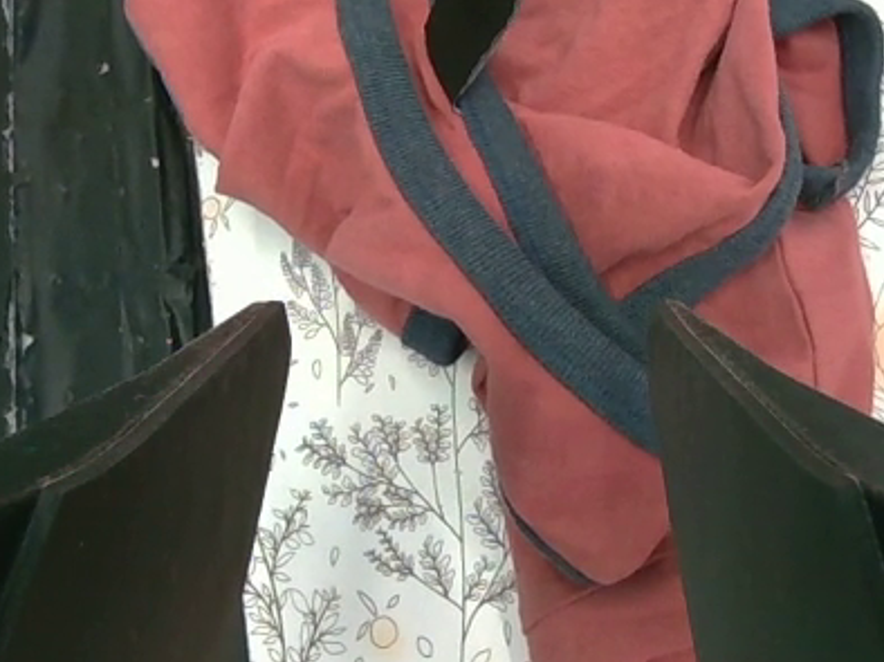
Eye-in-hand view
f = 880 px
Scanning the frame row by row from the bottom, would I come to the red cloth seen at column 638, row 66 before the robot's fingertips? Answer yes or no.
No
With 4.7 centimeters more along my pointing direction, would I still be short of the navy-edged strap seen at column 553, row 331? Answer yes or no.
No
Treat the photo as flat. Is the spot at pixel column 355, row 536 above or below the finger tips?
Below
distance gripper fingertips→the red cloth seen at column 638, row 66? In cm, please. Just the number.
11.7
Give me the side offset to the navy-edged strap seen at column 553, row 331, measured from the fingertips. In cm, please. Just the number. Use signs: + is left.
-2.0
